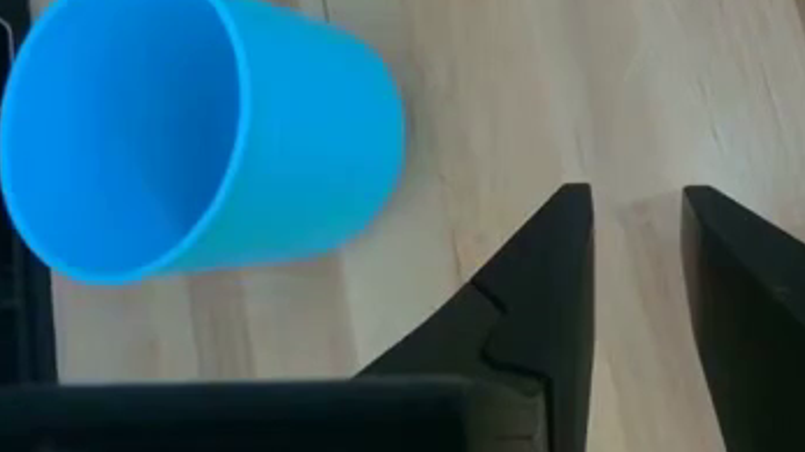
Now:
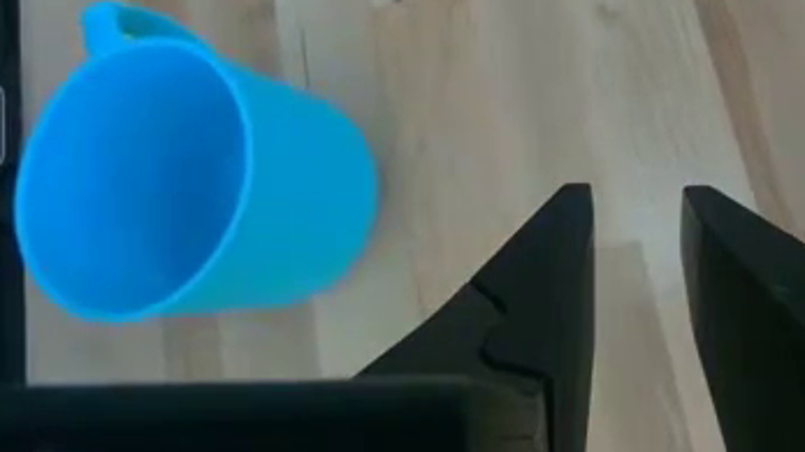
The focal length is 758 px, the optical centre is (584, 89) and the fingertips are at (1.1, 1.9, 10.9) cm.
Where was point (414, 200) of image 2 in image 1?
[445, 140]
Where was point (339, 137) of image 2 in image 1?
[357, 72]
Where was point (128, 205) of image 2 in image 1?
[128, 151]
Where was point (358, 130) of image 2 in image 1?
[382, 65]
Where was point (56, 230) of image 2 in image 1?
[42, 182]
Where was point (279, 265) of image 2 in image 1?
[291, 217]
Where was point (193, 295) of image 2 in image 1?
[192, 253]
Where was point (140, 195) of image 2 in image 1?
[141, 140]
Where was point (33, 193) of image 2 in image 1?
[15, 141]
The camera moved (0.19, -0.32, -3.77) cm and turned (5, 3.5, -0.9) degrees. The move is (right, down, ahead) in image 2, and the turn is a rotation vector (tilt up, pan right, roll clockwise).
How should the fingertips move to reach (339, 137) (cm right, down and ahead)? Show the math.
In image 1: (357, 72)
Lens distortion: small
With the camera's turn undone = (357, 72) rotated by (-5, -3.5, 0.9) degrees = (305, 135)
Shift in x = 305 - 339 = -34 px
Pixels from centre = 305 - 584 = -279 px
Depth = (focal length * move right - pixels from centre * move ahead) / shift = (758 * 0.19 - (-279) * (-3.77)) / (-34) = (144.02 - 1051.83) / (-34) = -907.81 / (-34) = 26.7 cm
Right of the camera = (x - centre x) * depth / focal length = (339 - 584) * 26.7 / 758 = -8.6 cm
Down from the camera = (y - centre y) * depth / focal length = (137 - 89) * 26.7 / 758 = 1.7 cm
From the fingertips = (right, down, depth) - fingertips = (-8.6, 1.7, 26.7) - (1.1, 1.9, 10.9) = (-9.7, -0.2, 15.8) cm
Between the fingers? no
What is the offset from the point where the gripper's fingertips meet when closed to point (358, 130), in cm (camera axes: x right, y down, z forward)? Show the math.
In image 1: (382, 65)
Lens distortion: small
With the camera's turn undone = (382, 65) rotated by (-5, -3.5, 0.9) degrees = (331, 128)
Shift in x = 331 - 358 = -27 px
Pixels from centre = 331 - 584 = -253 px
Depth = (focal length * move right - pixels from centre * move ahead) / shift = (758 * 0.19 - (-253) * (-3.77)) / (-27) = (144.02 - 953.81) / (-27) = -809.79 / (-27) = 30.0 cm
Right of the camera = (x - centre x) * depth / focal length = (358 - 584) * 30.0 / 758 = -8.9 cm
Down from the camera = (y - centre y) * depth / focal length = (130 - 89) * 30.0 / 758 = 1.6 cm
From the fingertips = (right, down, depth) - fingertips = (-8.9, 1.6, 30.0) - (1.1, 1.9, 10.9) = (-10.0, -0.3, 19.1) cm
Between the fingers? no
